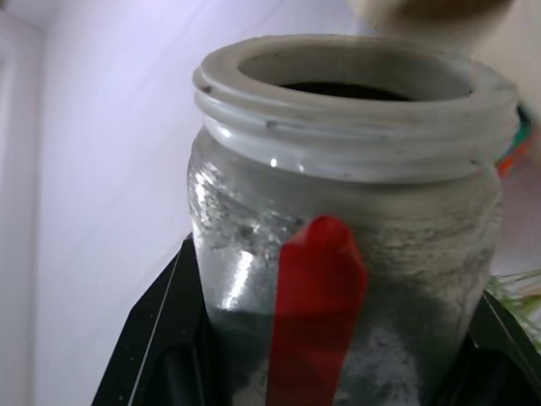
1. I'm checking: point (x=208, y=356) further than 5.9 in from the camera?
No
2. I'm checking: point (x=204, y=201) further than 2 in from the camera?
Yes
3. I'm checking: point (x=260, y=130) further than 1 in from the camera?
Yes
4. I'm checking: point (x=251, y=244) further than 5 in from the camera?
No
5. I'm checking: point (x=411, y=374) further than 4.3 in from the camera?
No
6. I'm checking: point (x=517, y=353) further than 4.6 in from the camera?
No
